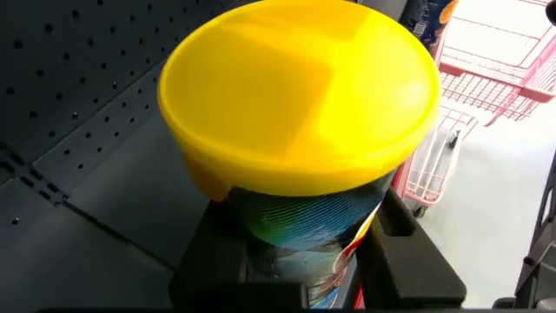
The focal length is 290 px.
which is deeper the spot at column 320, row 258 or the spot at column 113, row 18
spot at column 113, row 18
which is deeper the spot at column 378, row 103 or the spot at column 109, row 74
spot at column 109, row 74
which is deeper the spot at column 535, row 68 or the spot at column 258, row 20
spot at column 535, row 68
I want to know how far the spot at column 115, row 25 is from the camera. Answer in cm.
27.8
